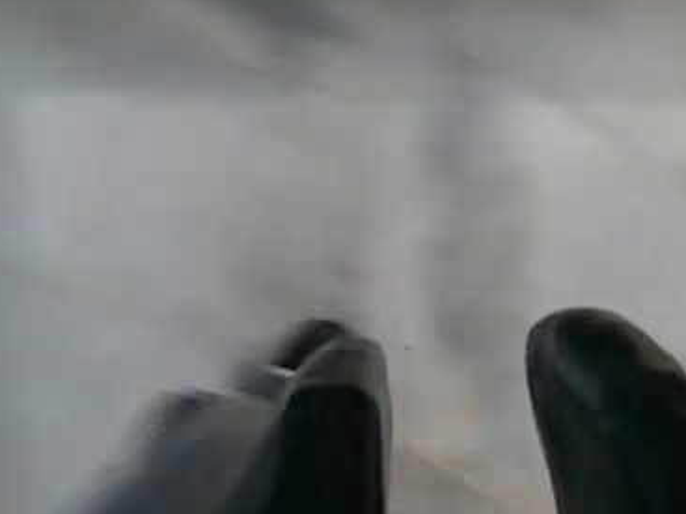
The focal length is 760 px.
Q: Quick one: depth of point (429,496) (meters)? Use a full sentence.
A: Point (429,496) lies at roughly 0.615 meters from the camera.
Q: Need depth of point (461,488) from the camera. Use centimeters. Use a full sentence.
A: Along the camera's viewing axis, point (461,488) is 61.7 centimeters out.
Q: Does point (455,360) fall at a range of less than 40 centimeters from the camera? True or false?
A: False
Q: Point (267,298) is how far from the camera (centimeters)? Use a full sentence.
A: In this image, the depth of point (267,298) is roughly 61.0 centimeters.
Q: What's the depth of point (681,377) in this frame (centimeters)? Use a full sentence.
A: The camera sees point (681,377) at a depth of 7.6 centimeters.
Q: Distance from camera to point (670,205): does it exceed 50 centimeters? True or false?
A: True
